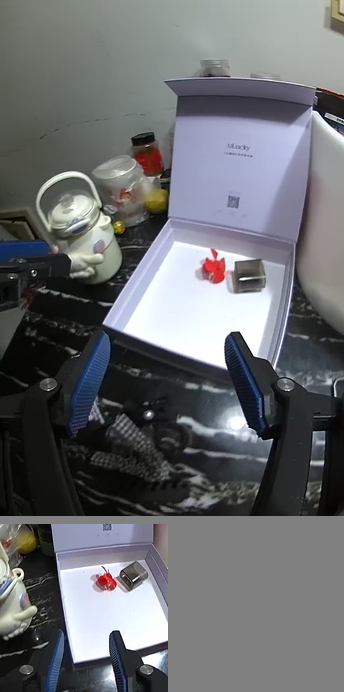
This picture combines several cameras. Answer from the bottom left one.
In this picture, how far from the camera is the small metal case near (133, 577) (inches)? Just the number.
14.3
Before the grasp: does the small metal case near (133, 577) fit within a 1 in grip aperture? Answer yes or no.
no
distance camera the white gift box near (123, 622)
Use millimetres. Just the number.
344
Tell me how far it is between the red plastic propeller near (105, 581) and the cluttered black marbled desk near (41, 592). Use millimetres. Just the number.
138
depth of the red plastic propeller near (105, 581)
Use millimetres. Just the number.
373
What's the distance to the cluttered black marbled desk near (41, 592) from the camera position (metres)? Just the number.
0.382
